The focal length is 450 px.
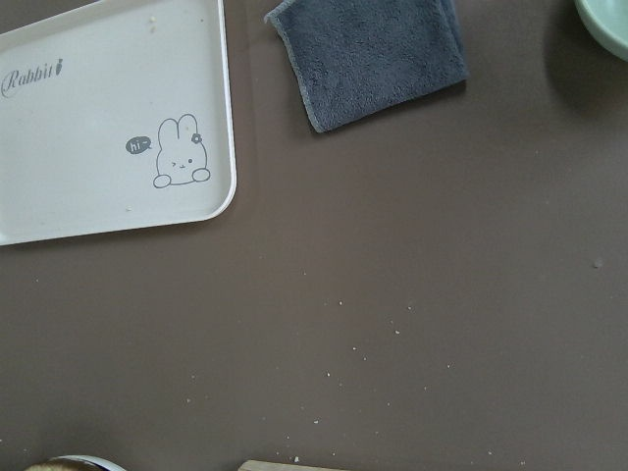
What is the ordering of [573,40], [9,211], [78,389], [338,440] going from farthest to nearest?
[9,211] → [78,389] → [338,440] → [573,40]

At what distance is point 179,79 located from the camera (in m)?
0.414

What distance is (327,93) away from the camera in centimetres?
35.8

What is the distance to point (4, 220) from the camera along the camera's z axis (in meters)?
0.480

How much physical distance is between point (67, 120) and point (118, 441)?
0.318 meters

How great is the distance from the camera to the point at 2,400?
47.8 centimetres

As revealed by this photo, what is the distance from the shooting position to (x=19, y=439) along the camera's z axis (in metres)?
0.469

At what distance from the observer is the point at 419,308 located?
0.343 meters

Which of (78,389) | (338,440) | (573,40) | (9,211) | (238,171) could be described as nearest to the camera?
(573,40)

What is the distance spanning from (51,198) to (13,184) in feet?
0.185

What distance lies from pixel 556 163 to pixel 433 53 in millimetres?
118

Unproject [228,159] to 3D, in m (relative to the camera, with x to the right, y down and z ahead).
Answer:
(-0.076, -0.065, 0.396)

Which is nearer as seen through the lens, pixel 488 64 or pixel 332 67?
pixel 488 64

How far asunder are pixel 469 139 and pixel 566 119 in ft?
0.212

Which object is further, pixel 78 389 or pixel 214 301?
pixel 78 389

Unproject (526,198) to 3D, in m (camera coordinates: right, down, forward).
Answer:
(0.149, -0.025, 0.321)

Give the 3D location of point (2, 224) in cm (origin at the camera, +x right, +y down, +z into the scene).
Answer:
(-33.2, -1.0, 48.0)

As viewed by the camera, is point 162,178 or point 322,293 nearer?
point 322,293

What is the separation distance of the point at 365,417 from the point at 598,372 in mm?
167

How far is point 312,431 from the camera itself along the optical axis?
1.204 feet

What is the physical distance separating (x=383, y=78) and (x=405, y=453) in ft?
0.937

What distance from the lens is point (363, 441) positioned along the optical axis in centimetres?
35.3

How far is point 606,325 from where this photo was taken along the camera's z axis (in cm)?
30.3
